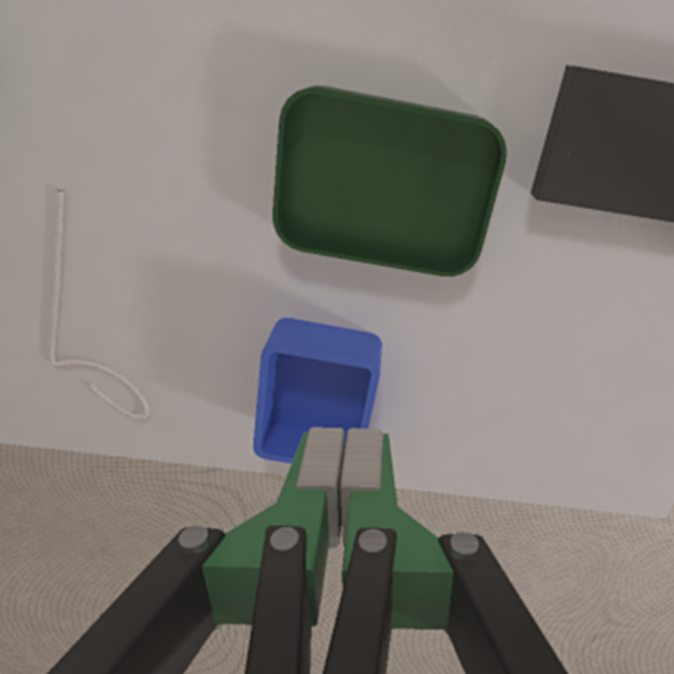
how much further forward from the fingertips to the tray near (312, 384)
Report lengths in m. 0.278 m
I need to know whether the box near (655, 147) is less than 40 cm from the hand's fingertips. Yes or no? yes
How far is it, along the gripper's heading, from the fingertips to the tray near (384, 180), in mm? 279 mm
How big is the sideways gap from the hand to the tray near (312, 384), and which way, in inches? left: 2.4 in
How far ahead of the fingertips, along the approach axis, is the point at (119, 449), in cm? 28.2 cm
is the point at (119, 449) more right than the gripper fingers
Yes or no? no
